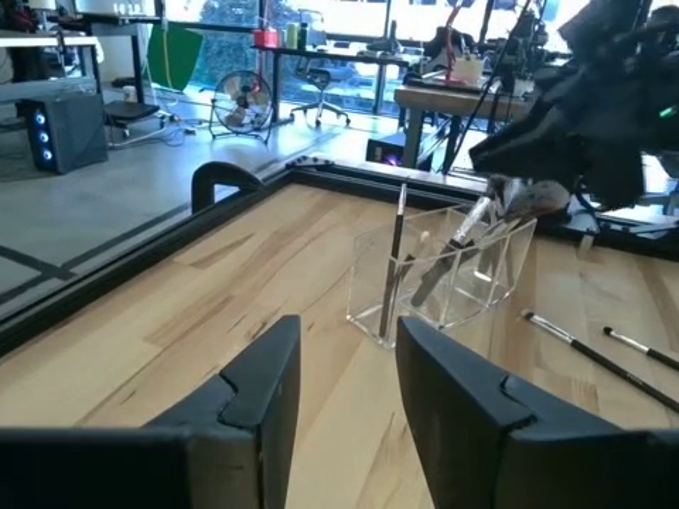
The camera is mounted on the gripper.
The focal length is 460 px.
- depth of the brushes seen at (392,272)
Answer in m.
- approx. 0.35 m
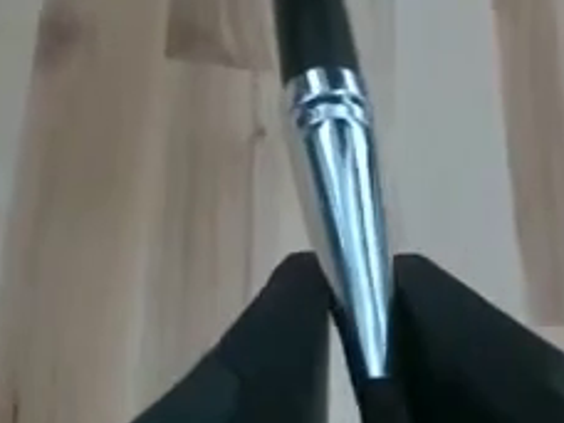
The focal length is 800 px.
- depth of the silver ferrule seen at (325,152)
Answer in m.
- approx. 0.10 m
